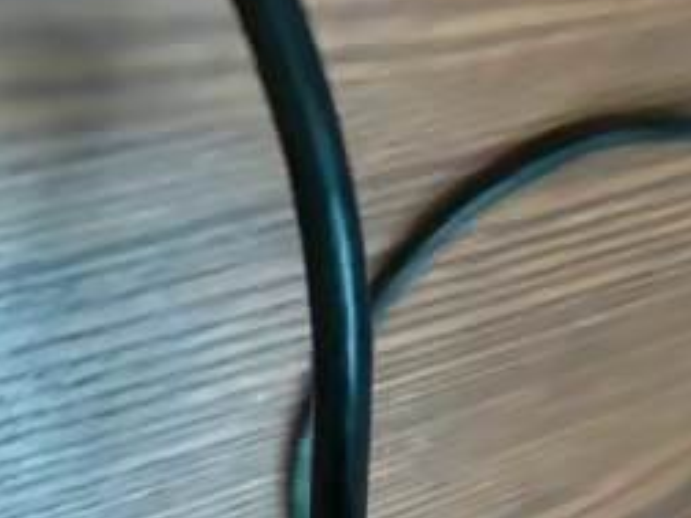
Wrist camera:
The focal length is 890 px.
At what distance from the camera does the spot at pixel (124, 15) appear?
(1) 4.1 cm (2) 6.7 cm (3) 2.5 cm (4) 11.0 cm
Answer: 4
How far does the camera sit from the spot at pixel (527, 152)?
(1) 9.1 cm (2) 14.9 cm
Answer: 2
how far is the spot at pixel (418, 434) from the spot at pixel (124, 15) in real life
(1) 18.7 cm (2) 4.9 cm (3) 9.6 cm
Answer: 3
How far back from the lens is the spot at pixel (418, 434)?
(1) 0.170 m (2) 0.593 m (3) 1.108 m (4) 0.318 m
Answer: 1
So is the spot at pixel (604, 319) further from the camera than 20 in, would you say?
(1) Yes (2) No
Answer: 2
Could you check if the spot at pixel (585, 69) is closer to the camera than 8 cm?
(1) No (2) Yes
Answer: 1
